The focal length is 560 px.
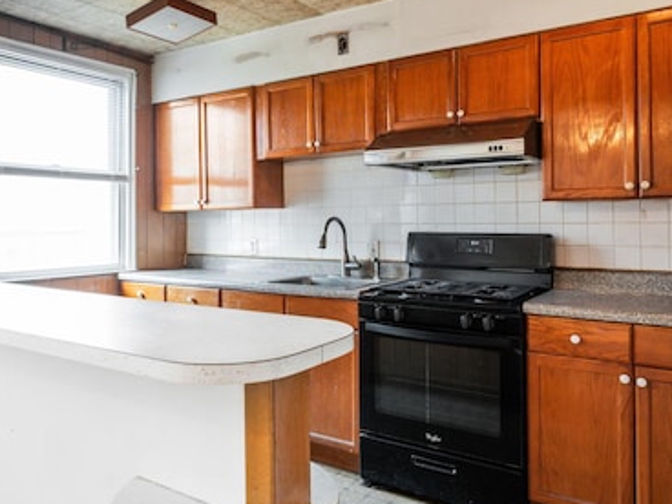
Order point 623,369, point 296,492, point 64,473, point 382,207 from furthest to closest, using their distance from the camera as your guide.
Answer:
point 382,207 → point 623,369 → point 64,473 → point 296,492

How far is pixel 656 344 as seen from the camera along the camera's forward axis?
220cm

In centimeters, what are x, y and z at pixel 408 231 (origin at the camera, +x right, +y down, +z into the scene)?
(43, -14, 338)

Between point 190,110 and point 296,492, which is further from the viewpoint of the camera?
point 190,110

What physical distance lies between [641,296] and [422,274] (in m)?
1.10

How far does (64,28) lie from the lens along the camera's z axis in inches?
134

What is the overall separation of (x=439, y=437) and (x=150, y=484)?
1697 millimetres

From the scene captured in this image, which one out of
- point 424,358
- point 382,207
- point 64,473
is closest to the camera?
point 64,473

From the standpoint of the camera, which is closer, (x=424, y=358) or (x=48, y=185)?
(x=424, y=358)

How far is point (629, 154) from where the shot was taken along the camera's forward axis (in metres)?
2.50

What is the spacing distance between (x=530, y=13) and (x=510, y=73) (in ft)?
0.96

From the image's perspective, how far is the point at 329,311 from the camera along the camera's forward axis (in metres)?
2.97

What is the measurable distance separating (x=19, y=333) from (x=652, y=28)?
104 inches

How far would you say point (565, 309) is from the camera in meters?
2.37

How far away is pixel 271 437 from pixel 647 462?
184 centimetres

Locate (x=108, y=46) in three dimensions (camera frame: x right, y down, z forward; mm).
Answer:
(-1599, -1446, 3742)

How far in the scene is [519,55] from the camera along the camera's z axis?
2733mm

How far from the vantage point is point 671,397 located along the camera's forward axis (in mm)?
2185

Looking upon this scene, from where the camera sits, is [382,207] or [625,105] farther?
[382,207]

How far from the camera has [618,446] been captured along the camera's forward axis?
230cm

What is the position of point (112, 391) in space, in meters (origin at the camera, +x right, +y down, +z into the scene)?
(-0.55, 0.34, 1.35)

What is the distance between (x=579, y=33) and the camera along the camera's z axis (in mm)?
2573

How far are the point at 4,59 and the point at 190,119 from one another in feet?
3.96
